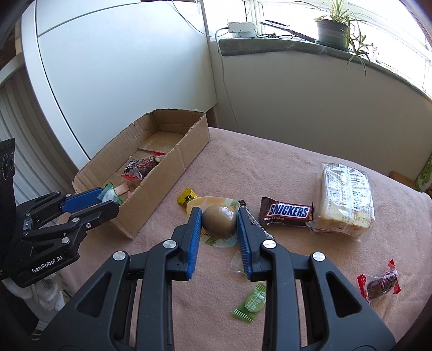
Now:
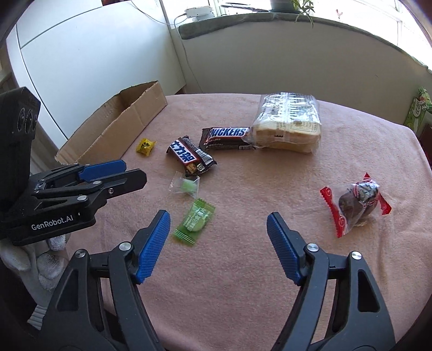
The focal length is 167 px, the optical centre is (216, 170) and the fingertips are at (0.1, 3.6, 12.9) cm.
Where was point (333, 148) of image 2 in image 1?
[372, 230]
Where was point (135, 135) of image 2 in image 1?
[175, 179]
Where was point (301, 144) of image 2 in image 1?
[354, 235]
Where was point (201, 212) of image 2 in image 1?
[262, 295]
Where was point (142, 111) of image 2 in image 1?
[186, 152]
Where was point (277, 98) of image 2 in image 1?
[338, 175]
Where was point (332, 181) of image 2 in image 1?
[366, 265]
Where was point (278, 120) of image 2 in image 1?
[344, 212]
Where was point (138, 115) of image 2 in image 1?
[181, 157]
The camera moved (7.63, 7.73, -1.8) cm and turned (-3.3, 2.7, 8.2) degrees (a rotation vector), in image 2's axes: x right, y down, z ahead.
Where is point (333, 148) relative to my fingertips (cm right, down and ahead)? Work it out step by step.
Match in image 1: (372, 230)
Lens distortion: too large to triangulate
Estimated depth ≈ 18.6 cm
Right of the camera ≈ 16.0 cm
Down from the camera ≈ -3.0 cm
Offset = (right, down, depth) − fingertips = (16.0, -3.0, 18.6) − (0.1, 3.6, 12.9) = (15.9, -6.6, 5.7) cm
Is that point where the fingertips would close? no
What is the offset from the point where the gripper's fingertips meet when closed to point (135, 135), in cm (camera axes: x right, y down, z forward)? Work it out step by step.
Match in image 1: (175, 179)
Lens distortion: too large to triangulate
Estimated depth ≈ 28.6 cm
Right of the camera ≈ -15.5 cm
Down from the camera ≈ -6.7 cm
Offset = (right, down, depth) − fingertips = (-15.5, -6.7, 28.6) − (0.1, 3.6, 12.9) = (-15.6, -10.3, 15.7) cm
Is that point where the fingertips would close? no
